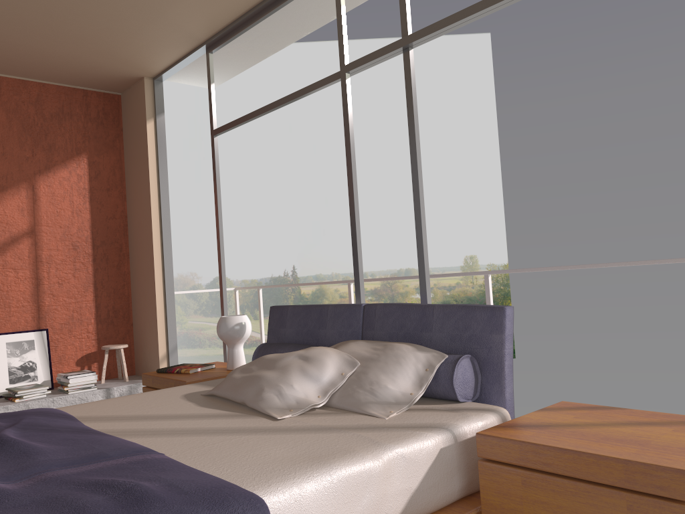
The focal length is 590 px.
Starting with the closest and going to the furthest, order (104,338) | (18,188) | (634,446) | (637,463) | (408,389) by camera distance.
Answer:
1. (637,463)
2. (634,446)
3. (408,389)
4. (18,188)
5. (104,338)

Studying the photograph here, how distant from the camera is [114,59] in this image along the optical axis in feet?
17.1

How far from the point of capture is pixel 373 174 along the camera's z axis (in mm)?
22811

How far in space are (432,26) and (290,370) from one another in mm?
1965

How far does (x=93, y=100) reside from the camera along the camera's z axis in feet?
19.4

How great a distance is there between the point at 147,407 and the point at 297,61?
21842 millimetres

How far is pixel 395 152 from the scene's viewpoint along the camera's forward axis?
22.9m

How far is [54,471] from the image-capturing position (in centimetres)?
168

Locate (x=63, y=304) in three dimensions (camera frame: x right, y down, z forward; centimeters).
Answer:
(-263, 45, 560)

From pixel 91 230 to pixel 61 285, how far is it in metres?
0.60

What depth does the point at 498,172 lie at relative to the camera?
75.4 ft

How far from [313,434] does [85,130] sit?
16.1ft

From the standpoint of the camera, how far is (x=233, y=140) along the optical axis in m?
22.7

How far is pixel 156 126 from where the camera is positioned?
572 centimetres

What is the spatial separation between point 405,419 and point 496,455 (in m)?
0.37

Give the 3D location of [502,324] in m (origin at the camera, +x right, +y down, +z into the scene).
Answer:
(0.65, 0.27, 2.40)

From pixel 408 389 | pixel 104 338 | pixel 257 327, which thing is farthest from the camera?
pixel 257 327

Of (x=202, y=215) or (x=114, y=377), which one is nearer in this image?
(x=114, y=377)

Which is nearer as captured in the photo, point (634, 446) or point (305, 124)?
point (634, 446)

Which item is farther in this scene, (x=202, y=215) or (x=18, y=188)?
(x=202, y=215)

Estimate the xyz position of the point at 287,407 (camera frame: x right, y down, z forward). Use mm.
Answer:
(-221, 600, 2370)

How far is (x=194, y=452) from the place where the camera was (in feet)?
6.21

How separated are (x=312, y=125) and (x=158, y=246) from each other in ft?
58.6
